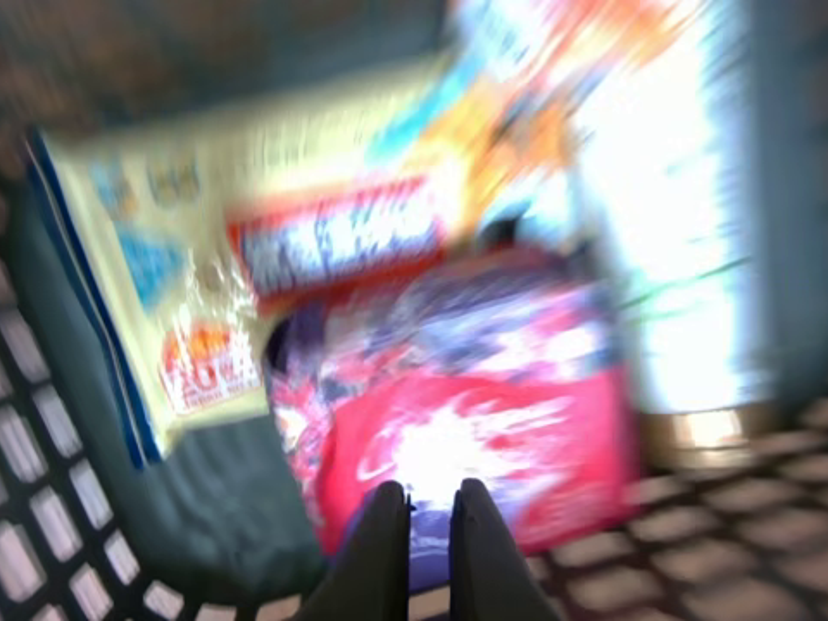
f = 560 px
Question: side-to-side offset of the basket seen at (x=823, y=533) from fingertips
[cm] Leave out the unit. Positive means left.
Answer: -15.3

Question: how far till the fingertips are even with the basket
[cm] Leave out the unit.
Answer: 8.1

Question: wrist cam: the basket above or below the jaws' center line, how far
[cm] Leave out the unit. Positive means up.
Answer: -9.5

